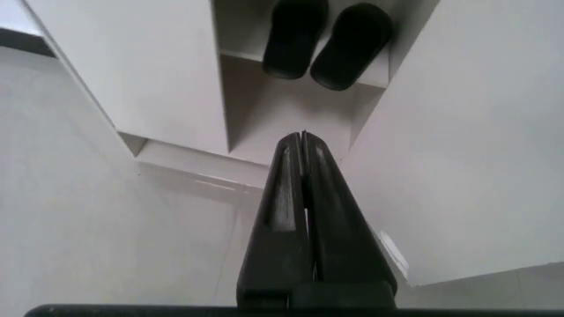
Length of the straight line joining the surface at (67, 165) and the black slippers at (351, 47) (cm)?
About 80.5 cm
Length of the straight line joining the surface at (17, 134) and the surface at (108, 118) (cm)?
About 37.8 cm
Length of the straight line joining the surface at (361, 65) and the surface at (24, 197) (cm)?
About 87.9 cm
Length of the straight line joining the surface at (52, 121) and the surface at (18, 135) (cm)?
About 9.2 cm
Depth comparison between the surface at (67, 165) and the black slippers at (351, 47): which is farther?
The surface at (67, 165)
